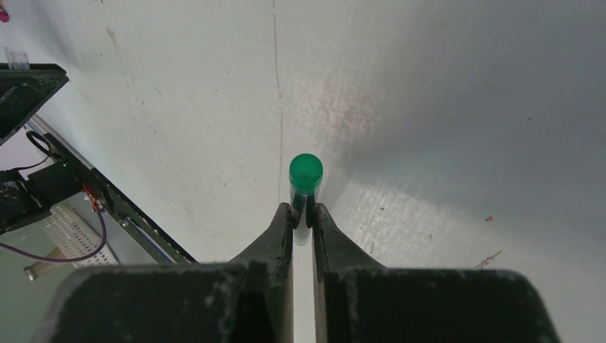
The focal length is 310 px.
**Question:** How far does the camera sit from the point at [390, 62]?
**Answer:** Roughly 4.4 inches

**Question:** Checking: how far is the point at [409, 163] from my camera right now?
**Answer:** Roughly 5.1 inches

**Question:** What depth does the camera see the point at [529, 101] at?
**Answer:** Roughly 3.6 inches

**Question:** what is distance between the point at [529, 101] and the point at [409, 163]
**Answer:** Roughly 1.9 inches

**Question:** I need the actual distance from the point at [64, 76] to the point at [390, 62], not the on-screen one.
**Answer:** Roughly 13.0 inches

